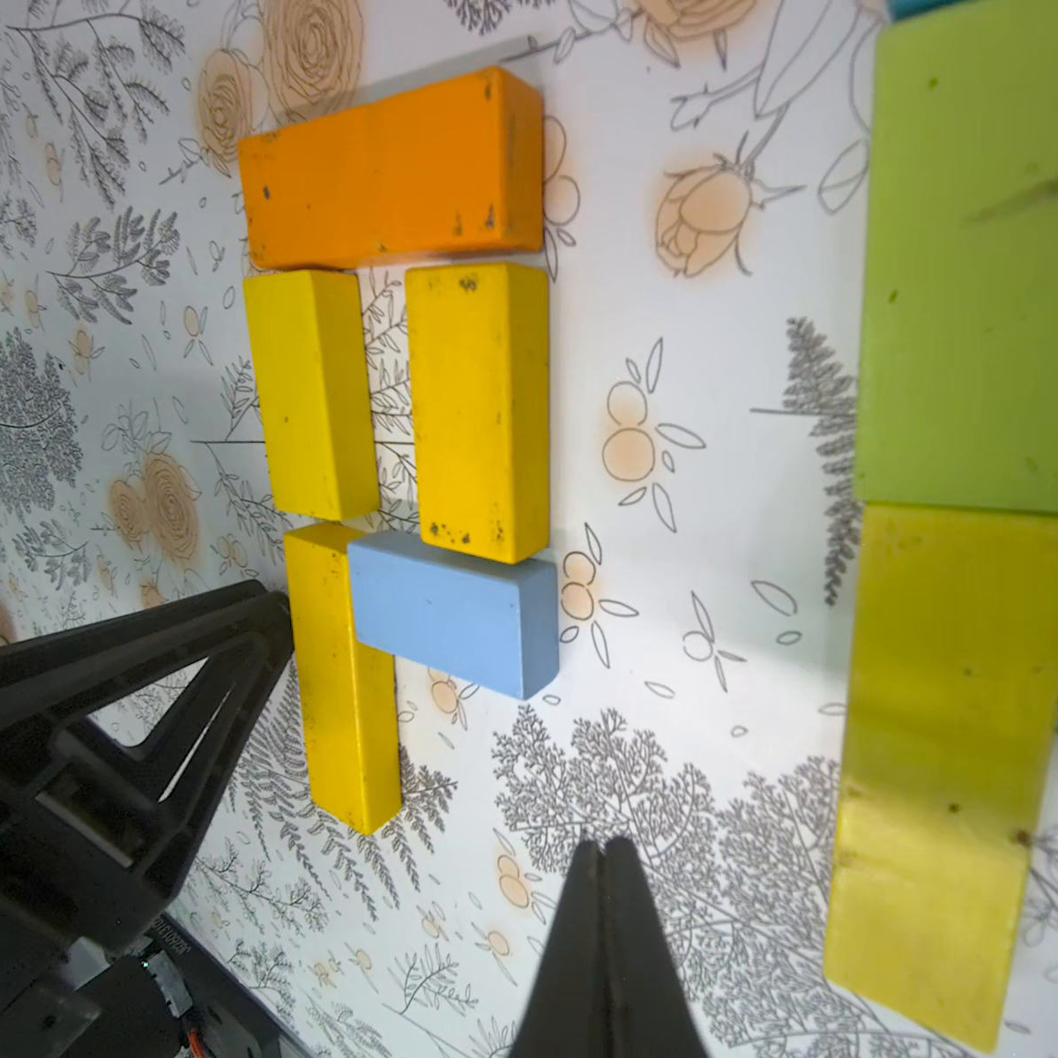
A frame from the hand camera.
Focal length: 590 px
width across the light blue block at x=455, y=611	30 mm
